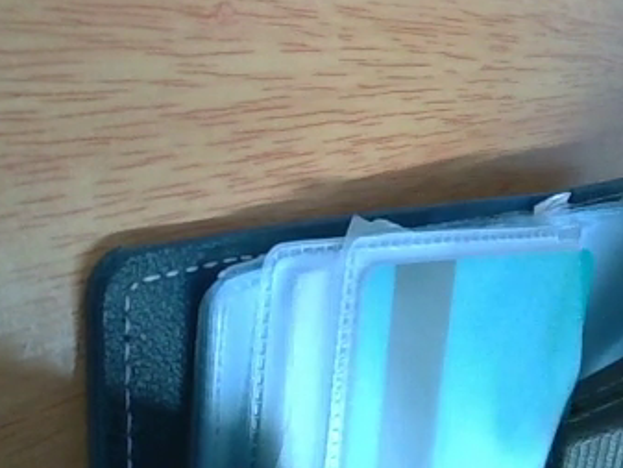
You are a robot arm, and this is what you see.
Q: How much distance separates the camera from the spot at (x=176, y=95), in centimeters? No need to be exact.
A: It's 8 centimeters away.
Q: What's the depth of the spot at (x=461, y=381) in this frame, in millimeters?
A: About 119 millimeters from the camera.
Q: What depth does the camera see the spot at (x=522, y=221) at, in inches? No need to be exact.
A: The depth is 5 inches.
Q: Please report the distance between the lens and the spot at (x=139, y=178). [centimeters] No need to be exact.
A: Its depth is about 8 centimeters.
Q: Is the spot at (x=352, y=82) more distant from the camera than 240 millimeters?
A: No
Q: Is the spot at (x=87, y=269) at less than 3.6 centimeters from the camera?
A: No
